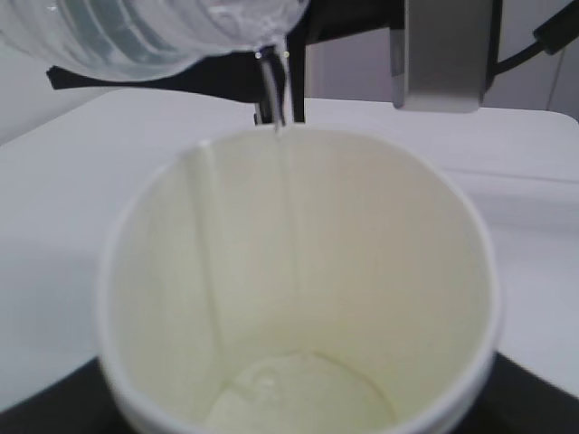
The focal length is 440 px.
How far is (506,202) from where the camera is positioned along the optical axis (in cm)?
34.0

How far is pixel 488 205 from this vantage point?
0.34 m

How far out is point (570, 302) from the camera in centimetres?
24.8

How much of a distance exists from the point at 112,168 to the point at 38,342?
210mm

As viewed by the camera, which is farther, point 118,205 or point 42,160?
point 42,160

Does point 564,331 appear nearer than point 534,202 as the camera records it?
Yes

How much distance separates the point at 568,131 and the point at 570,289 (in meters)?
0.26

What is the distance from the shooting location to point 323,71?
168.9 centimetres

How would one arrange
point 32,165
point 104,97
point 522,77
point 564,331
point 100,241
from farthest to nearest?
point 522,77 > point 104,97 > point 32,165 > point 100,241 > point 564,331

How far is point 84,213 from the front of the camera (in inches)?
13.77

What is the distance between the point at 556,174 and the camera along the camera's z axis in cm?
37.7

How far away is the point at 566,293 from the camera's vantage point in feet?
0.83

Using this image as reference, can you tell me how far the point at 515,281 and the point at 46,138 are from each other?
0.47 metres

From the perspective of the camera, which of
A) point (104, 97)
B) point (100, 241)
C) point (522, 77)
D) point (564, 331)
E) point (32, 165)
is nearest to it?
point (564, 331)

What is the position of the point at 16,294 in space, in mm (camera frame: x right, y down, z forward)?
(-165, 56, 272)

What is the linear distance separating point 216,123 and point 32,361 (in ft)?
1.09

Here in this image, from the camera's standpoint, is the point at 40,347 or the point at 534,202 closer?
the point at 40,347

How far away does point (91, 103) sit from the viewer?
587 millimetres

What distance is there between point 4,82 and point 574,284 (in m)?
0.55

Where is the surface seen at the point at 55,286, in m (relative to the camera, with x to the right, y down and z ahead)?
(-0.145, 0.052, 0.277)

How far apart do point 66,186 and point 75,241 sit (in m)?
0.09

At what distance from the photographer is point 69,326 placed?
248 mm

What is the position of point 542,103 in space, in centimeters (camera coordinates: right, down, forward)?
(84.9, -33.2, 150.9)
